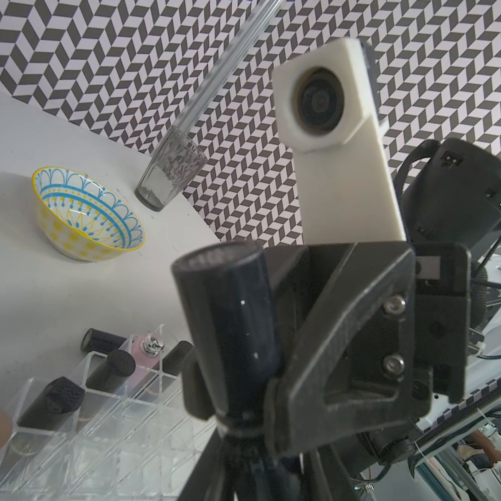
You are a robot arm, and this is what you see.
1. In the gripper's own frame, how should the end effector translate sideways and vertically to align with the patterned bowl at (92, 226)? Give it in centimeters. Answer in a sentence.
Move 21.7 centimetres to the left and 3.2 centimetres down.
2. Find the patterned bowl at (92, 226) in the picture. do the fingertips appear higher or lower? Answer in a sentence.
In the picture, the fingertips appear lower than the patterned bowl at (92, 226).
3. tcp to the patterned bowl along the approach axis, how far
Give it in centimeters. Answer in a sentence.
That'd be 28.9 centimetres.
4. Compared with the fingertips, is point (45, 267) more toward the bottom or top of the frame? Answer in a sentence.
Point (45, 267) is nearer the top of the frame than the fingertips.
